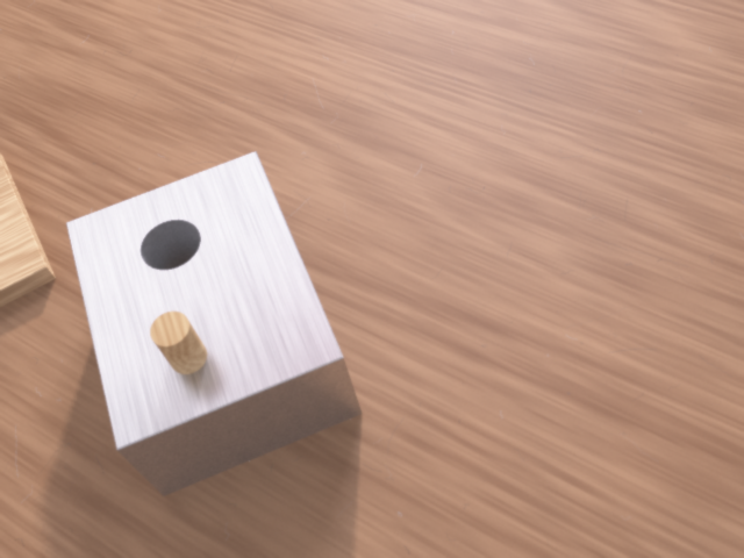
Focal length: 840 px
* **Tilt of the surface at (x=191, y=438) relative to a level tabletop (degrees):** 90
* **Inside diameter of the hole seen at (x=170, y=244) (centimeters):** 3
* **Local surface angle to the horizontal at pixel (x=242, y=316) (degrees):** 0
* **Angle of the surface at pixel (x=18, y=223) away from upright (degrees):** 90
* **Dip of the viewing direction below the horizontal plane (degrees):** 56
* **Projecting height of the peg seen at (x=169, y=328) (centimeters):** 2
